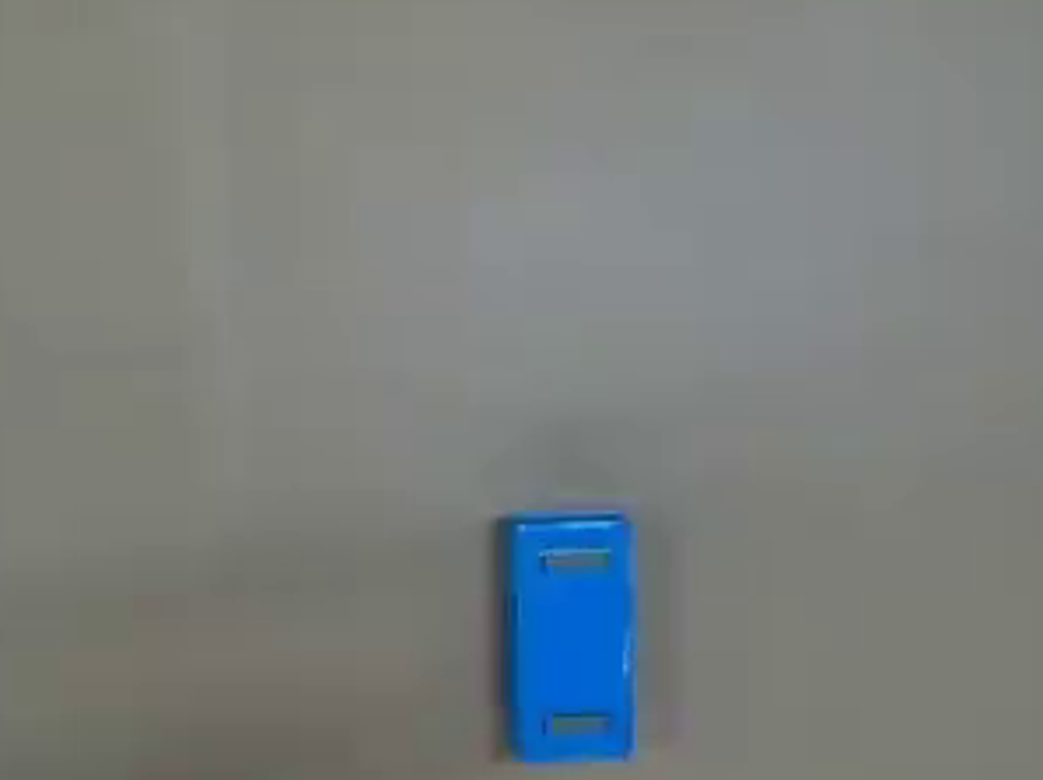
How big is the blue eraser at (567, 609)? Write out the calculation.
Real size ≈ 11.1 cm
Opposite edges: (567, 512), (567, 760)
Size in pixels = 760 − 512 = 248 px
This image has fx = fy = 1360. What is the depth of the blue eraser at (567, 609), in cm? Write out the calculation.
Distance = focal length × real size ÷ size in pixels = 1360 × 11.1 ÷ 248 = 60.9 cm
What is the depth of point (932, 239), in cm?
61.6
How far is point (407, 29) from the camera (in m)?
0.60
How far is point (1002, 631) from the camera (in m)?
0.63
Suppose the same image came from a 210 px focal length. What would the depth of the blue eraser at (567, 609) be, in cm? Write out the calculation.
Distance = focal length × real size ÷ size in pixels = 210 × 11.1 ÷ 248 = 9.4 cm
